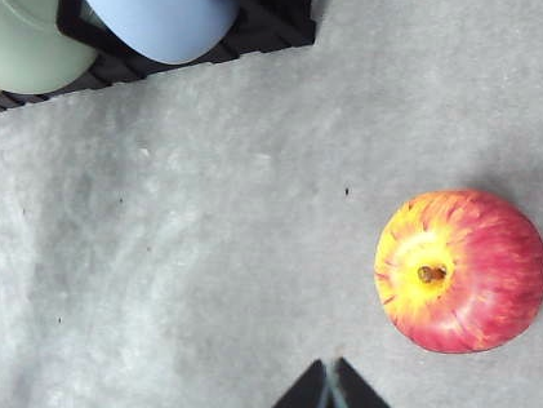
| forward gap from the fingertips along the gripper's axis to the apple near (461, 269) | 0.10 meters |
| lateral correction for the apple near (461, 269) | right |
